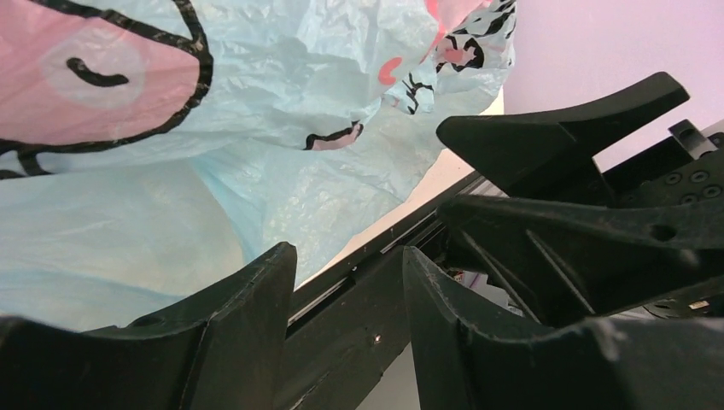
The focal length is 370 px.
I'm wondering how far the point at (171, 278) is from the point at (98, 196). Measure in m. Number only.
0.066
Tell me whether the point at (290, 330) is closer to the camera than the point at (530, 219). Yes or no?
no
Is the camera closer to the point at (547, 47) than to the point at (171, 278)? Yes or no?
no
